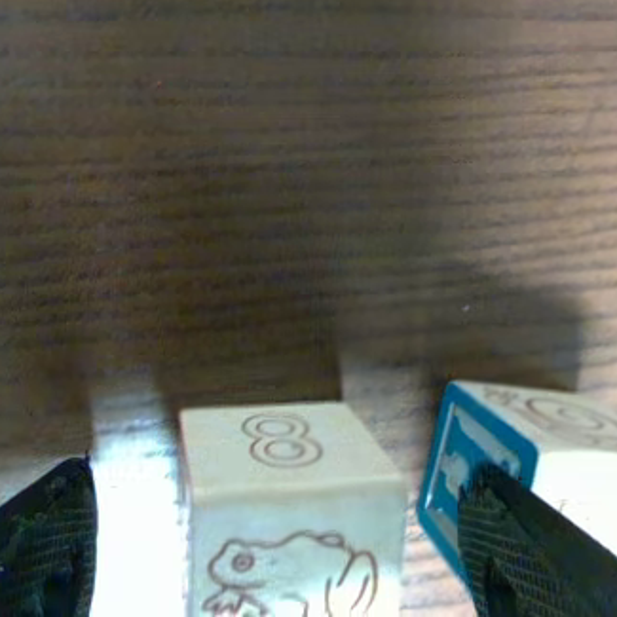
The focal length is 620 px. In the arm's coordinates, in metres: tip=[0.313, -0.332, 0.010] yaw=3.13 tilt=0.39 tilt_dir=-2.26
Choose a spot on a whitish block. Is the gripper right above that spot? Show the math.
Whitish block: at (289, 502)
Spot straight below the gripper: (273, 495)
Error right in the image ≈ -0.003 m
Error up in the image ≈ 0.008 m
Image right, in the arm's axes = (cos(yaw), sin(yaw)) = (cos(3.13), sin(3.13)) = (-1.000, 0.012)
Image up, in the arm's axes = (-sin(yaw), cos(yaw)) = (-0.012, -1.000)
Move = error right × image right + error up × image up = -0.003 × (-1.000, 0.012) + 0.008 × (-0.012, -1.000) = (0.003, -0.008) m
Goal = tip + move = (0.313, -0.332) + (0.003, -0.008) = (0.316, -0.340) m
Distance to move = √(0.003² + (-0.008)²) = 0.009 m
Lined up (within 0.02 m)? 0.009 < 0.02, so yes
